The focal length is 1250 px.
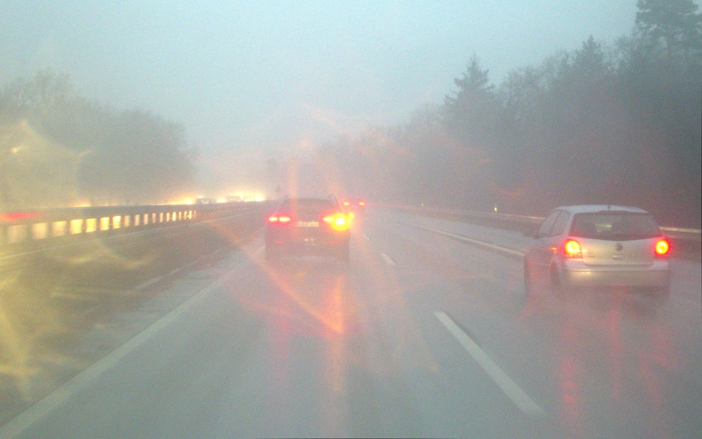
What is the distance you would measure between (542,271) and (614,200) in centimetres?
131

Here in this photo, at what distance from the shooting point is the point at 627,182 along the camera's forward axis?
1624cm

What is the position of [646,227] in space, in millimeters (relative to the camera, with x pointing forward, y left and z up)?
(16156, -3837, -163)

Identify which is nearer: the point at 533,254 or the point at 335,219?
the point at 533,254

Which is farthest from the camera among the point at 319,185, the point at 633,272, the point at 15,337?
the point at 319,185

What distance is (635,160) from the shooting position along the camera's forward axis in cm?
1627

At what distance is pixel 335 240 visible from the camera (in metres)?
25.8

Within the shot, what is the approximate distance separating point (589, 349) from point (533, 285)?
111cm

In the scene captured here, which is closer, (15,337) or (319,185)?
(15,337)

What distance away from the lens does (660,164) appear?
16159mm

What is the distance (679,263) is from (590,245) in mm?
1143

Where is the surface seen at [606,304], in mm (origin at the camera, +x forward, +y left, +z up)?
(16080, -3310, -1139)

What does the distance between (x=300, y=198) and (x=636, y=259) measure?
1073 centimetres

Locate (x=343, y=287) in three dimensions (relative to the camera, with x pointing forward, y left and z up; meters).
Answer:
(25.88, 0.11, -1.48)

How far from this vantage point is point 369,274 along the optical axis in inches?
1013

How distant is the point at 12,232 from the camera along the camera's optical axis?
16.4m

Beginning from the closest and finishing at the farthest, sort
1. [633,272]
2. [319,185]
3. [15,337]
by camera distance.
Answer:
[15,337] < [633,272] < [319,185]

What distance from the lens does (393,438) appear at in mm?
7825

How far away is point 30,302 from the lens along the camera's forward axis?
45.9 ft

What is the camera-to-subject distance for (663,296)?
16.1 m

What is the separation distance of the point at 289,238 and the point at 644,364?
1110cm

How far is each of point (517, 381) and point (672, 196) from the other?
6.69 meters

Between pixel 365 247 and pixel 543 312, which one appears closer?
pixel 543 312
